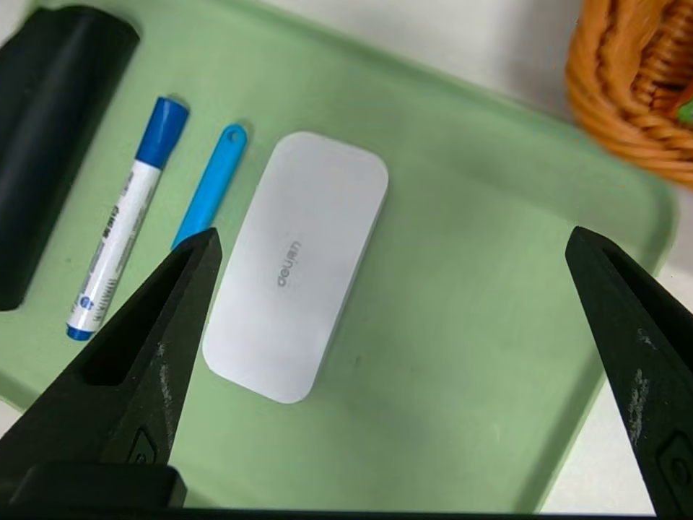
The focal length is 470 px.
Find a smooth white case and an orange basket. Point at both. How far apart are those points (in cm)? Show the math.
Smooth white case: pixel (310, 217), depth ~ 22.6 cm
Orange basket: pixel (680, 35), depth ~ 22.5 cm
Offset in the image plane ~ 19.9 cm
Depth offset = 22.6 - 22.5 = 0.1 cm
Straight-line distance = sqrt(offset in the image plane**2 + depth offset**2) = sqrt(19.9**2 + 0.1**2) = 19.9 cm
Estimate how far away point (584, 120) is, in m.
0.17
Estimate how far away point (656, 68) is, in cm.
22.5
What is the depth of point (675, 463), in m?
0.08
